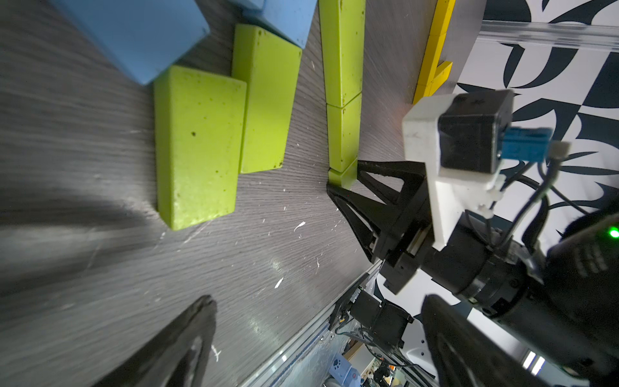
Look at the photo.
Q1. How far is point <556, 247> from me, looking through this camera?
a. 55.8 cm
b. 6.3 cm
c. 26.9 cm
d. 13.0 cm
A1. d

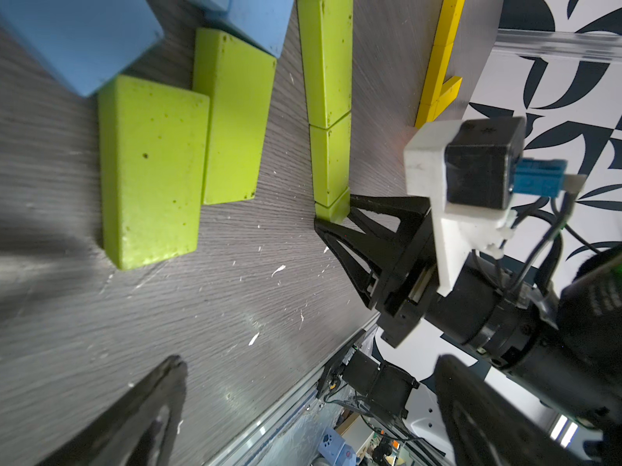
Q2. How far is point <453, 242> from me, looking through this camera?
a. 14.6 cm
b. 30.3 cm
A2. a

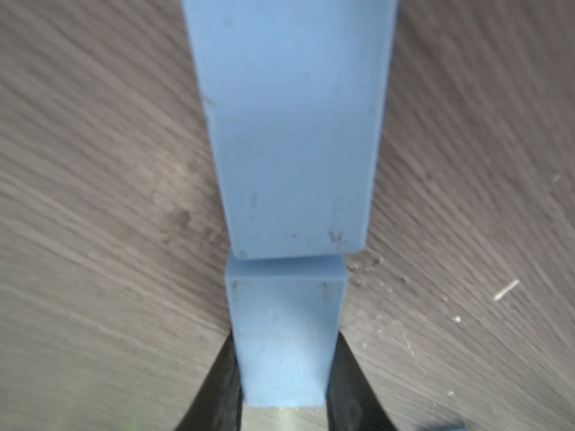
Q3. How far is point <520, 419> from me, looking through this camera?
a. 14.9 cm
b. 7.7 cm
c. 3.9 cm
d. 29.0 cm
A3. a

